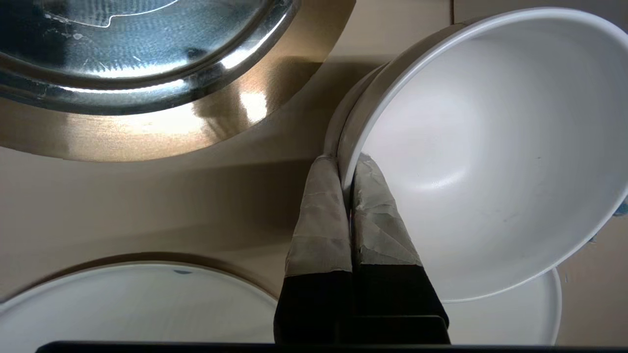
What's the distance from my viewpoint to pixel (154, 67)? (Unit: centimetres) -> 18
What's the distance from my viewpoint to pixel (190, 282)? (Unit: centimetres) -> 20
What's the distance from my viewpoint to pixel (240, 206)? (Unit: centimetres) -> 21
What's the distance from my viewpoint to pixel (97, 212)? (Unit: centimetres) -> 19
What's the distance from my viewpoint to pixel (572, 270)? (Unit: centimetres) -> 32
